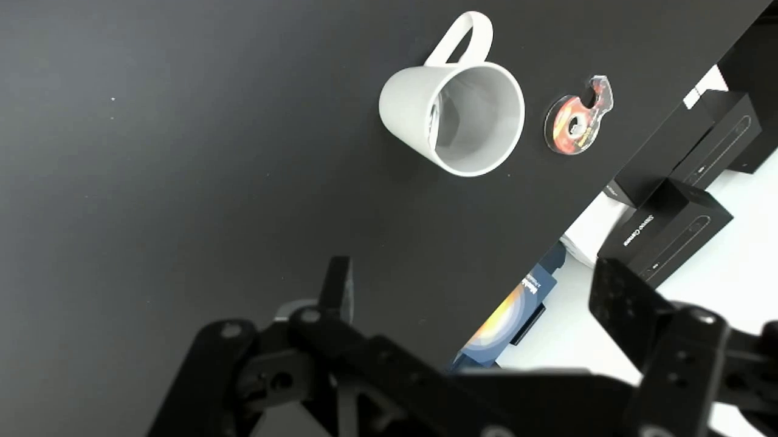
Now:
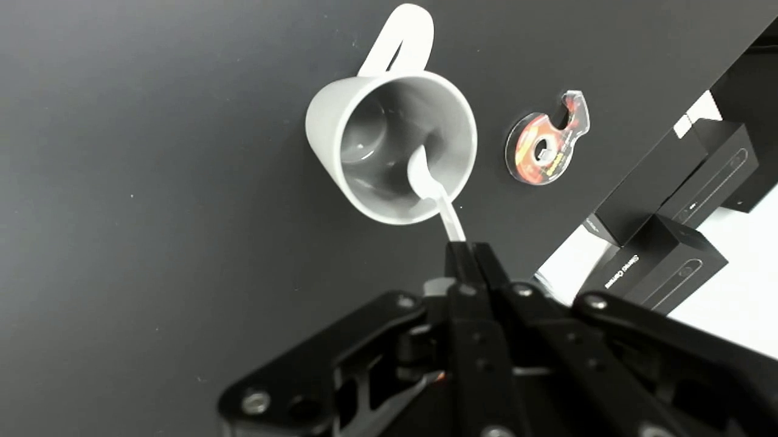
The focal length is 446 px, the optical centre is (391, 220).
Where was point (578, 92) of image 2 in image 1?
[604, 77]
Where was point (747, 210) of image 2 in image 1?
[752, 171]
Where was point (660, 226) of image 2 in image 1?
[672, 188]
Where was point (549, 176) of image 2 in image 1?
[581, 146]
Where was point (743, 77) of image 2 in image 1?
[747, 50]
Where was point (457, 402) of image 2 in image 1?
on the gripper
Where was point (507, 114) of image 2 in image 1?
[546, 96]
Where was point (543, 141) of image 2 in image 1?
[575, 118]
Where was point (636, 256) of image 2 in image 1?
[651, 216]
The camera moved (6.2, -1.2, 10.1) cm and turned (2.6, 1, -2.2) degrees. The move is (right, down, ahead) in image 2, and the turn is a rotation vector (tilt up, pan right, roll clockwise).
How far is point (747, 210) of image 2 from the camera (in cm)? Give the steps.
In image 1: (752, 171)
Lens distortion: small
With the camera's turn undone = (752, 171) rotated by (-2.6, -1, 2.2) degrees = (739, 205)
Parallax in x = 739 - 747 = -8 px, too small to triangulate
Depth by eye: about 79.0 cm
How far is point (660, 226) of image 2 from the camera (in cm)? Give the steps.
In image 1: (672, 188)
Lens distortion: small
With the camera's turn undone = (672, 188) rotated by (-2.6, -1, 2.2) degrees = (661, 219)
Parallax in y = 219 - 226 = -7 px, too small to triangulate
Depth by eye: about 68.5 cm
